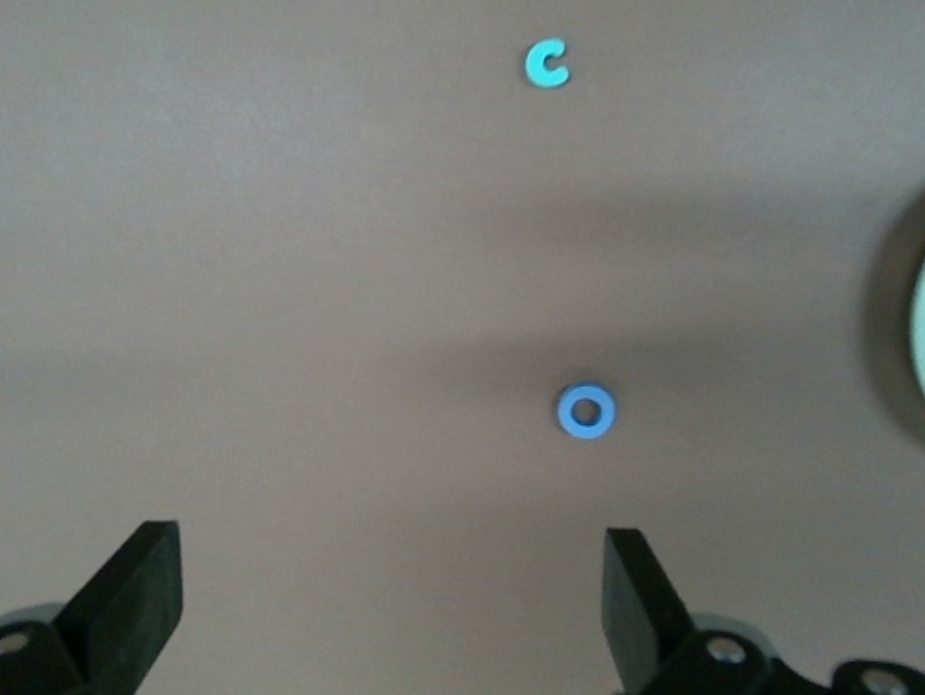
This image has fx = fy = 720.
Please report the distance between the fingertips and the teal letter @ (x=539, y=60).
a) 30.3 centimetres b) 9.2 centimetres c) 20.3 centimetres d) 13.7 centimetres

a

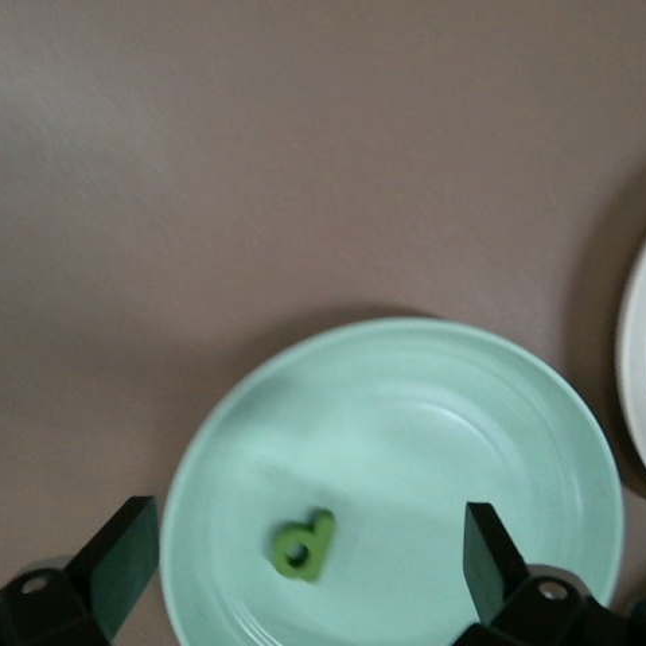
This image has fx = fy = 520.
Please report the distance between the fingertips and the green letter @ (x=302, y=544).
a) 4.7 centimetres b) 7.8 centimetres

b

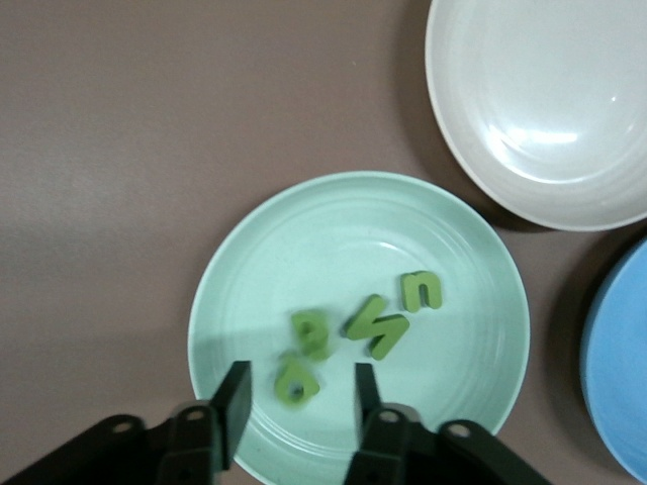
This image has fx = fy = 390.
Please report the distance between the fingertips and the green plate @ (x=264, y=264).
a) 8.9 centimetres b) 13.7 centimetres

a

